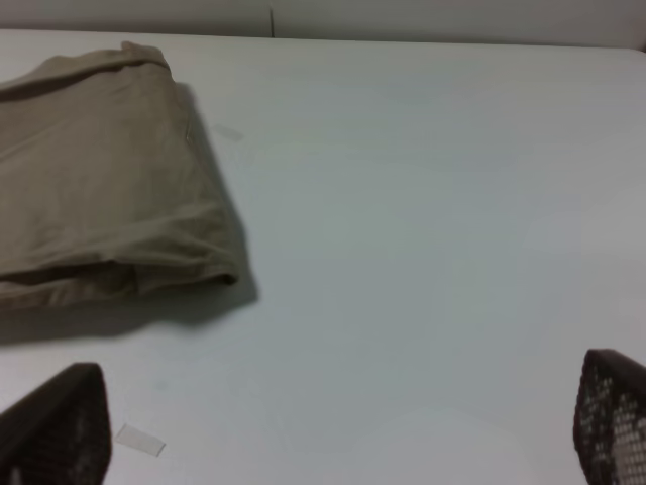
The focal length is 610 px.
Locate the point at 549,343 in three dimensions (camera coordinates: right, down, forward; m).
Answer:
(0.158, 0.070, 0.435)

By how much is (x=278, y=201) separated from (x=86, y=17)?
0.357 metres

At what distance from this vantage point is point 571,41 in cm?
68.7

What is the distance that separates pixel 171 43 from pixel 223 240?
1.028 ft

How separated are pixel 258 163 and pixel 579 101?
1.070ft

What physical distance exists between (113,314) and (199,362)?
0.076 meters

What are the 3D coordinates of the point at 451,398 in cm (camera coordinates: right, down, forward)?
(8.3, 10.2, 40.7)

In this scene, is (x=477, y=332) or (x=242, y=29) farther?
(x=242, y=29)

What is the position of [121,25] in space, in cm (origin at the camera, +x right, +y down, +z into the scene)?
(-22.9, -24.4, 69.8)

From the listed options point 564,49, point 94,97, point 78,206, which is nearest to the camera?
point 78,206

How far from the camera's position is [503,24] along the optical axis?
67.6 cm

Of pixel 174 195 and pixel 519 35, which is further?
pixel 519 35

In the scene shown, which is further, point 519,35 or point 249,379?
point 519,35

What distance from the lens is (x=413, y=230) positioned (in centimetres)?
50.1

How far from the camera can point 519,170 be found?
55.0 centimetres

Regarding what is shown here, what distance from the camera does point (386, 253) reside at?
1.594 ft

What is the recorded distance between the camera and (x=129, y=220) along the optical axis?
1.470 ft

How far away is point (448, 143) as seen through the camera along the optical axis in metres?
0.571

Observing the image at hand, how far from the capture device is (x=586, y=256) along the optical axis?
0.487 metres

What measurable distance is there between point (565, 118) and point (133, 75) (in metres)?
0.410

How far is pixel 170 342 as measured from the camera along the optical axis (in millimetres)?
431

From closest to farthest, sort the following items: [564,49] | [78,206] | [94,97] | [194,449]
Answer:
[194,449] < [78,206] < [94,97] < [564,49]

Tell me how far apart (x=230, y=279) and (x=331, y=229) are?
0.314ft
